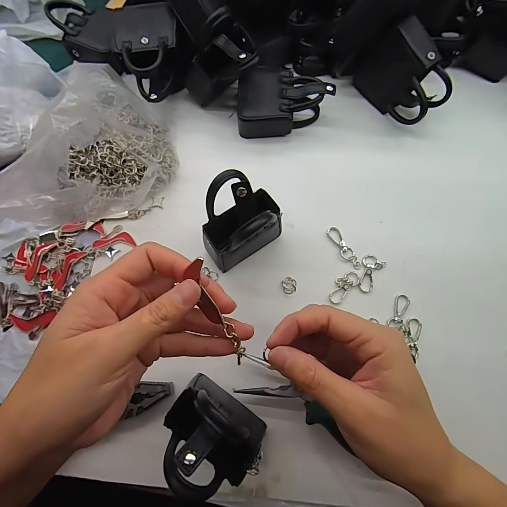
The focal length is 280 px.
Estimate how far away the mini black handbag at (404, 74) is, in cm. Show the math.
Endpoints: (365, 99), (435, 43)
Physical size ≈ 10.1 cm
Size in pixels = √((435 - 365)² + (99 - 43)²) = 90 px
Distance = focal length × physical size / size in pixels = 280 × 10.1 / 90 = 31.4 cm
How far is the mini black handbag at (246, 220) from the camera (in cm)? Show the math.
Endpoints: (213, 179), (260, 249)
Physical size ≈ 7.7 cm
Size in pixels = √((260 - 213)² + (249 - 179)²) = 84 px
Distance = focal length × physical size / size in pixels = 280 × 7.7 / 84 = 25.7 cm
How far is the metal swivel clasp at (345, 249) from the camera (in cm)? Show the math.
Endpoints: (329, 227), (357, 269)
Physical size ≈ 5.3 cm
Size in pixels = √((357 - 329)² + (269 - 227)²) = 50 px
Distance = focal length × physical size / size in pixels = 280 × 5.3 / 50 = 29.7 cm
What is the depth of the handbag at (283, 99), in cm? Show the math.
Endpoints: (237, 93), (335, 93)
Physical size ≈ 11.5 cm
Size in pixels = 335 - 237 = 98 px
Distance = focal length × physical size / size in pixels = 280 × 11.5 / 98 = 32.9 cm
